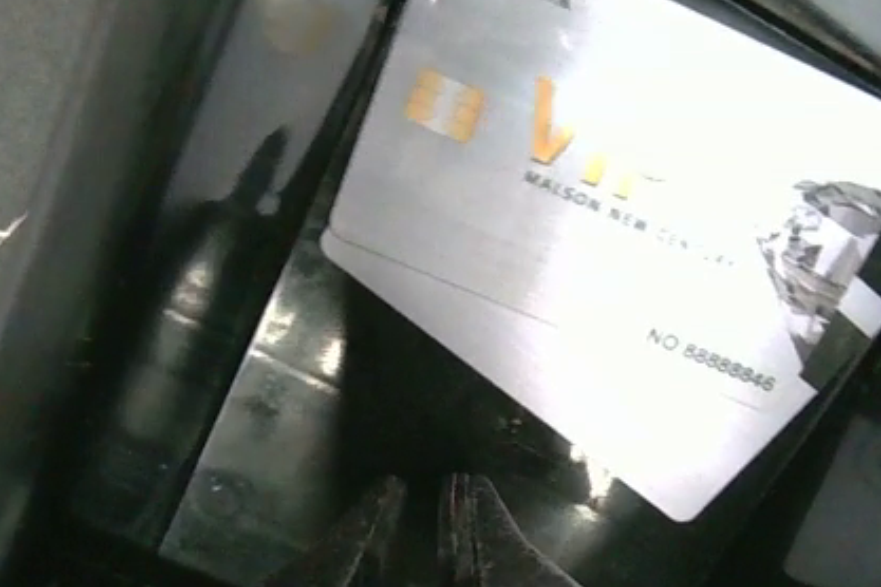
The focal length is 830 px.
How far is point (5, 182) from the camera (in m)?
0.142
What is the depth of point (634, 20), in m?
0.130
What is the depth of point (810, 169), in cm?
13.7
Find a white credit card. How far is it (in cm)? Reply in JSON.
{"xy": [628, 207], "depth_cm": 14.0}
